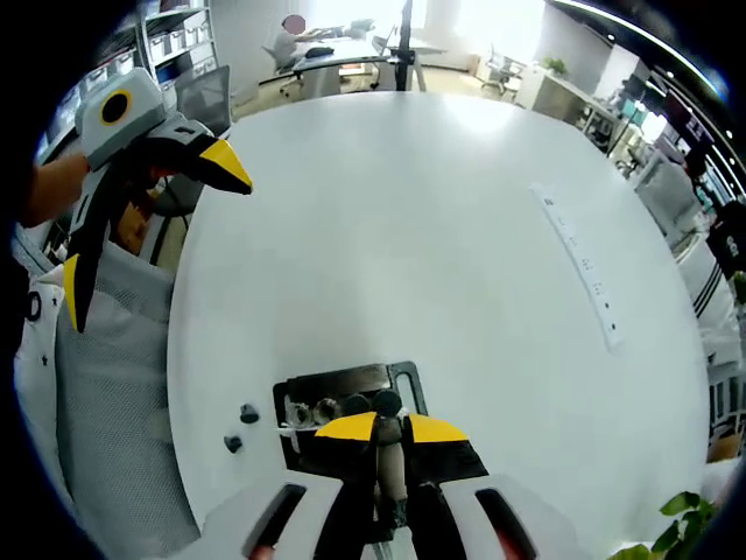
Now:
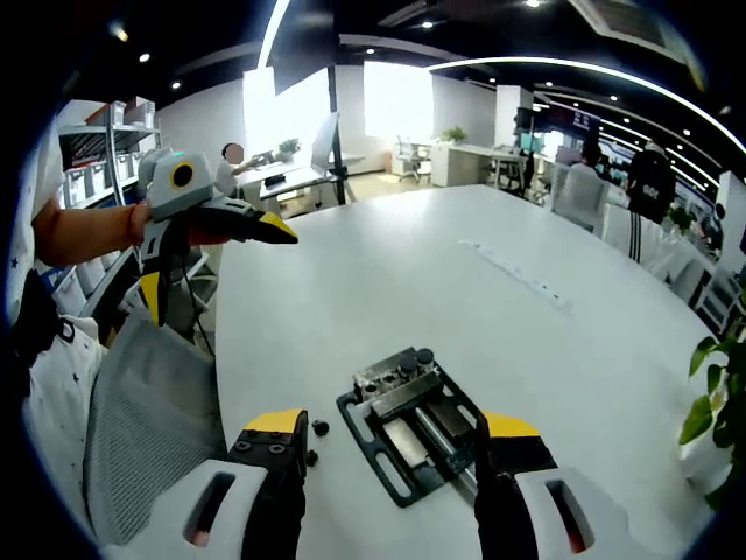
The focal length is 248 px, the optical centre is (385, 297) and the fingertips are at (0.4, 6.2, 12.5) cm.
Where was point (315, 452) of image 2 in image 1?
[240, 440]
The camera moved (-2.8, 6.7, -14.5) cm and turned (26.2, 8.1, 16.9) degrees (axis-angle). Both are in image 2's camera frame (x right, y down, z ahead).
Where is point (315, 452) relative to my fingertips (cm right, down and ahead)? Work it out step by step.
Match in image 1: (240, 440)
Lens distortion: too large to triangulate
Estimated depth ≈ 21.7 cm
Right of the camera ≈ -7.4 cm
Down from the camera ≈ 16.4 cm
From the fingertips = (right, down, depth) − fingertips = (-7.4, 16.4, 21.7) − (0.4, 6.2, 12.5) = (-7.8, 10.2, 9.2) cm
If I closed now, would that point be between the fingertips? no
